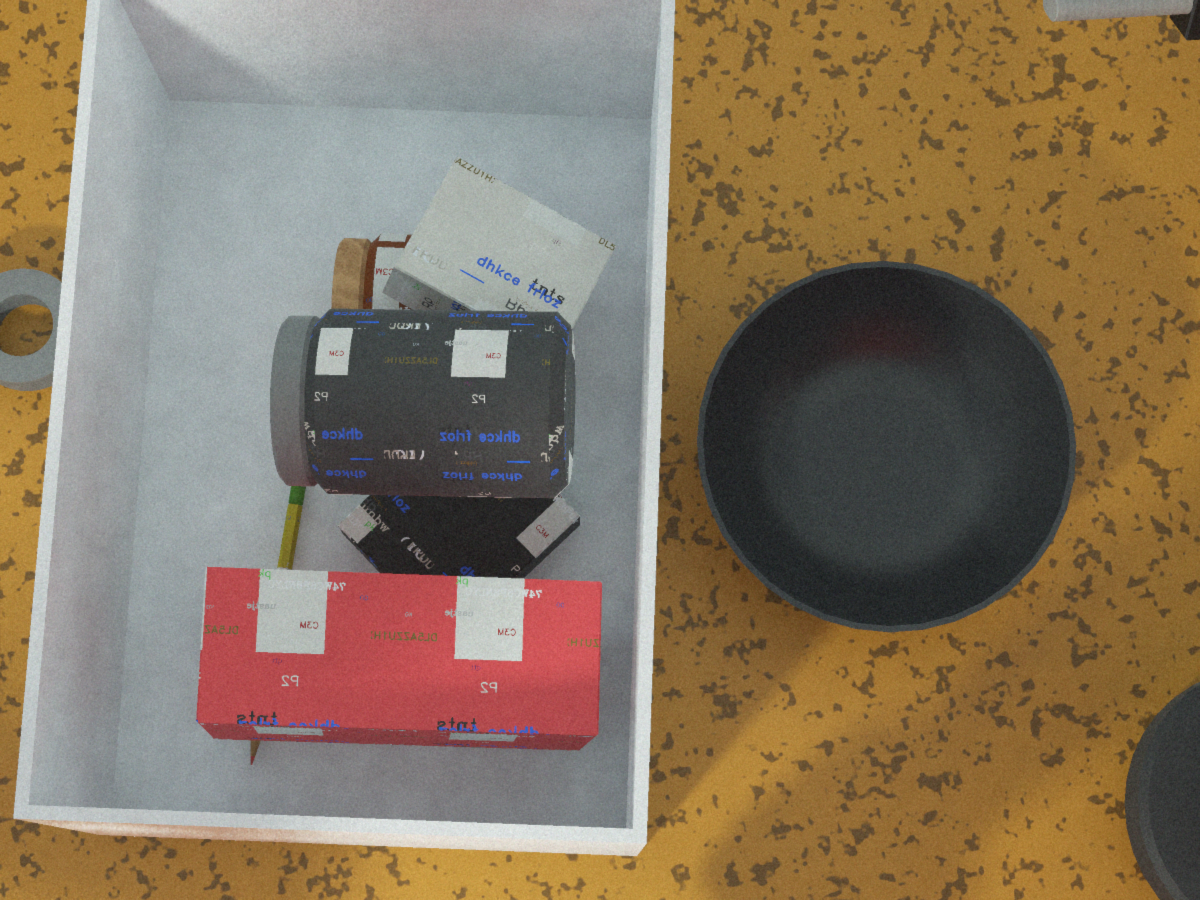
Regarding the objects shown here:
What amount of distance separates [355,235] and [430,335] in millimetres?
203

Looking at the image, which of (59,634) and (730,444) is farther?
(730,444)

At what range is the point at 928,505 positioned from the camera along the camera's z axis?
113.2 cm

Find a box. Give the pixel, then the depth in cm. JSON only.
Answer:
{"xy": [496, 252], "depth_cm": 104.2}

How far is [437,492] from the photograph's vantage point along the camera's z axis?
990mm

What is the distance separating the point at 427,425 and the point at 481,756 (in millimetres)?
215

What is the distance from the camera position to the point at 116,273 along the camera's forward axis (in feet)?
3.486

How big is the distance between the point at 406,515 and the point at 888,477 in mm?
241

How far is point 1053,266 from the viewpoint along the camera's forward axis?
1.162 metres

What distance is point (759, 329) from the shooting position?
3.634 feet

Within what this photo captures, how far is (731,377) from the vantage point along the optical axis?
110.8 cm

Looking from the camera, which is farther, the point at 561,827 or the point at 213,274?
the point at 213,274

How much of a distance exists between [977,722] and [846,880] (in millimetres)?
101

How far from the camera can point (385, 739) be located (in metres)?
1.045

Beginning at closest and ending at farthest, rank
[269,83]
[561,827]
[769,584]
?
[561,827] → [769,584] → [269,83]

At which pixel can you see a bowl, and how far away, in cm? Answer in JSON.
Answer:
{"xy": [886, 446], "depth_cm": 113.8}

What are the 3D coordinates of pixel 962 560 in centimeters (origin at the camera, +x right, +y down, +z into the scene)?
(17.7, 5.4, 111.2)

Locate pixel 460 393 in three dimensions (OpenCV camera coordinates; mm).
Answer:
(-59, -24, 961)

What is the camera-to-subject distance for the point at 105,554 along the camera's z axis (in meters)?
1.063
